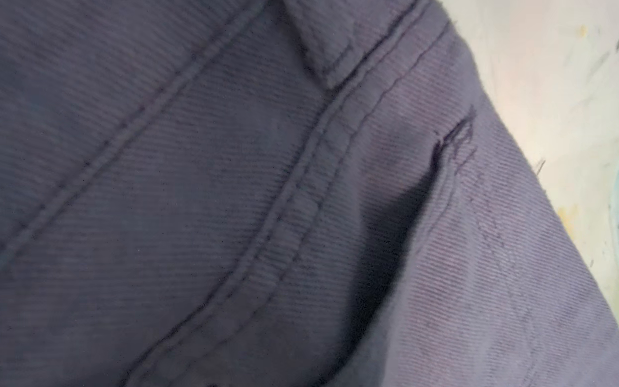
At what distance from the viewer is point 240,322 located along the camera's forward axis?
0.085 meters

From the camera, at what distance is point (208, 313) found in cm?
8.2

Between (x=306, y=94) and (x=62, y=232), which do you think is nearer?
(x=62, y=232)

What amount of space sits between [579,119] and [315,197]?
5.88 inches

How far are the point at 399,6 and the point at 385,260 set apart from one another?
0.229ft

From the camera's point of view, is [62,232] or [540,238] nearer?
[62,232]

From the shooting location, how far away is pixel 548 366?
16.4 centimetres

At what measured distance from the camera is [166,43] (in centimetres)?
7.4

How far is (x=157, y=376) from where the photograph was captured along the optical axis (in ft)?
0.258

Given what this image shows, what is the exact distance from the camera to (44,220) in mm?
66

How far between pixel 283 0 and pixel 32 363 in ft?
0.308

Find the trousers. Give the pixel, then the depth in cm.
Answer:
(186, 197), 7.7 cm

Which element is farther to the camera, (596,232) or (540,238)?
(596,232)

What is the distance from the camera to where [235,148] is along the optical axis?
82 millimetres

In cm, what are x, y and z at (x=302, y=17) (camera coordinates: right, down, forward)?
(-0.2, -3.9, 8.5)

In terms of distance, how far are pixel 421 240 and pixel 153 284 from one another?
8.0 cm

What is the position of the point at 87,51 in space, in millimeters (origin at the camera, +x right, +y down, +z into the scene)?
(-45, -27, 68)

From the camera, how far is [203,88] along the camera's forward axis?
0.257 feet
